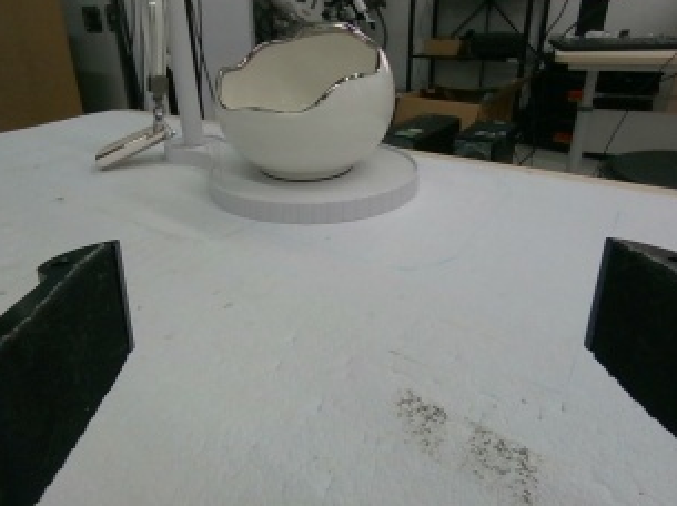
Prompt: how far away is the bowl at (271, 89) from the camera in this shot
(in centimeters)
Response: 39.6 centimeters

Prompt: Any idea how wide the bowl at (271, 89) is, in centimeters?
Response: 12.5 centimeters

